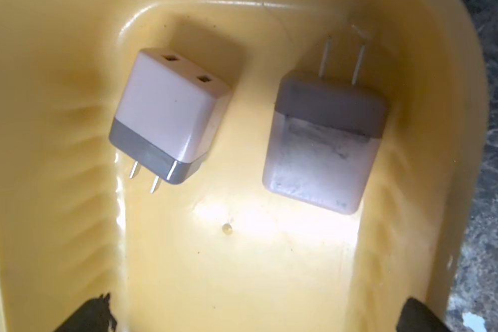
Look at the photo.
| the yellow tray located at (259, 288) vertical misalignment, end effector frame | 3 in down |
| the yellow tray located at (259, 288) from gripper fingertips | 4 in |
